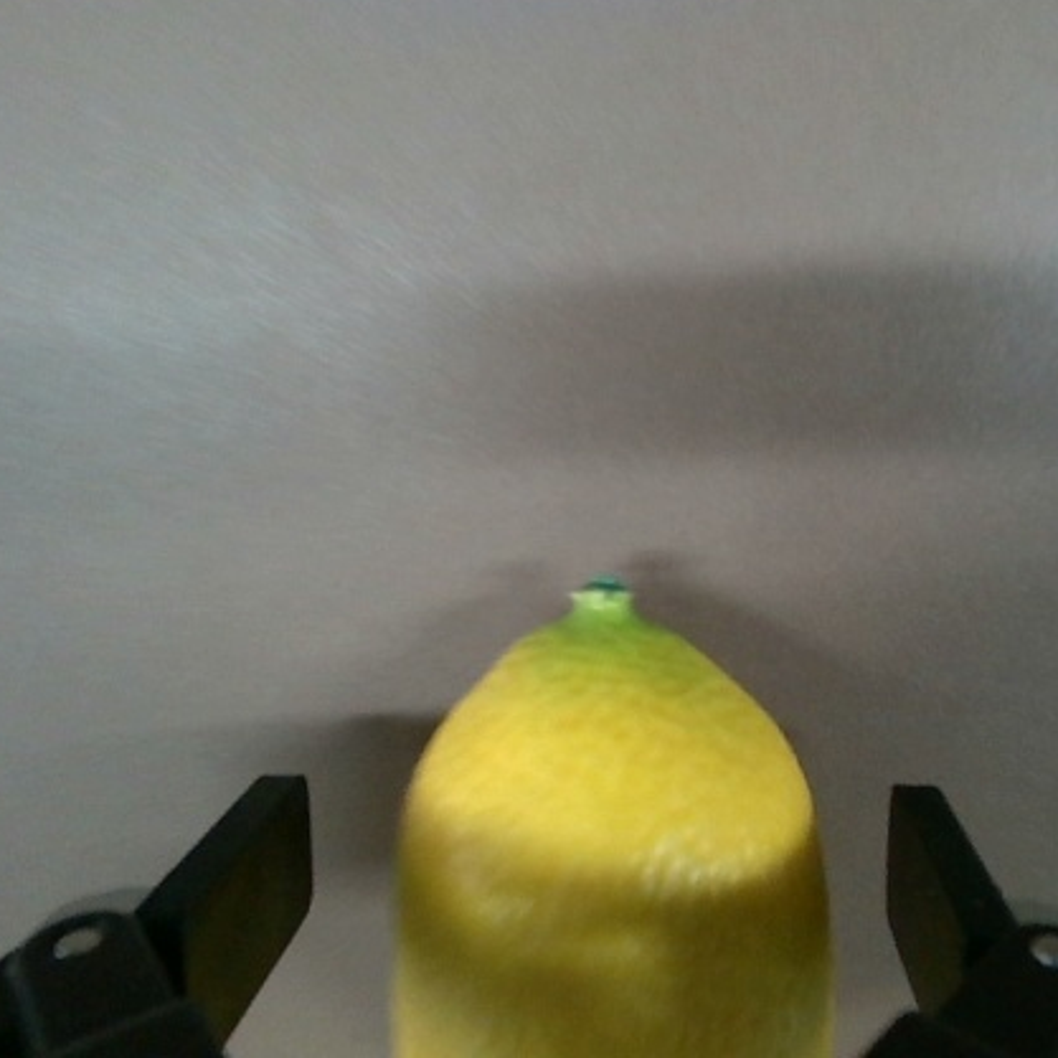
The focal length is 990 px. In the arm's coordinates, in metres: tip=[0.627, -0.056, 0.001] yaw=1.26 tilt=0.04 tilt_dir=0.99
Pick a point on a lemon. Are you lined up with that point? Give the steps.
Lemon: pixel (612, 866)
Spot straight below the gripper: (600, 831)
Offset right in the image ≈ 0.002 m
Offset up in the image ≈ 0.016 m, after correcting for the viewing angle (in raw pixels, the point is below the landing spot)
Image right, in the arm's axes = (cos(yaw), sin(yaw)) = (cos(1.26), sin(1.26)) = (0.306, 0.952)
Image up, in the arm's axes = (-sin(yaw), cos(yaw)) = (-0.952, 0.306)
Move = offset right × image right + offset up × image up = 0.002 × (0.306, 0.952) + 0.016 × (-0.952, 0.306) = (-0.015, 0.007) m
New position = tip + move = (0.627, -0.056) + (-0.015, 0.007) = (0.612, -0.049) m
Length of the move = √((-0.015)² + 0.007²) = 0.017 m
Lined up (within 0.02 m)? 0.017 < 0.02, so yes
